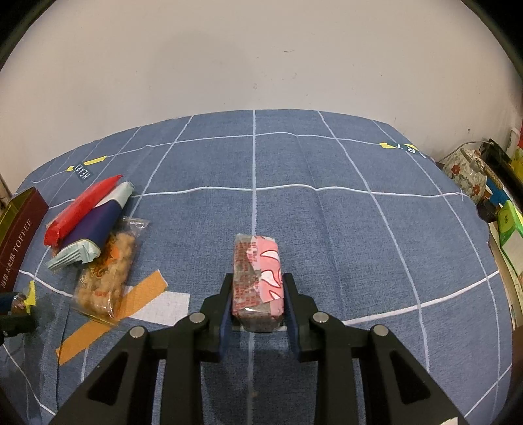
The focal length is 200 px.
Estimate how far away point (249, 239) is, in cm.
11.7
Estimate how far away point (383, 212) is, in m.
0.168
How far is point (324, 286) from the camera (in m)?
0.125
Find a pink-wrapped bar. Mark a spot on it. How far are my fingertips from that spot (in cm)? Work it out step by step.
Where the fingertips would meet: pixel (259, 280), depth ≈ 12.9 cm
Pink-wrapped bar: pixel (258, 280), depth ≈ 9.8 cm
Ahead = object depth - fingertip depth = 9.8 - 12.9 = -3.1 cm
Right of the fingertips ≈ -0.1 cm
Down from the fingertips ≈ -0.9 cm
Total distance = sqrt(ahead^2 + right^2 + down^2) = sqrt((-3.1)^2 + (-0.1)^2 + (-0.9)^2) = 3.2 cm
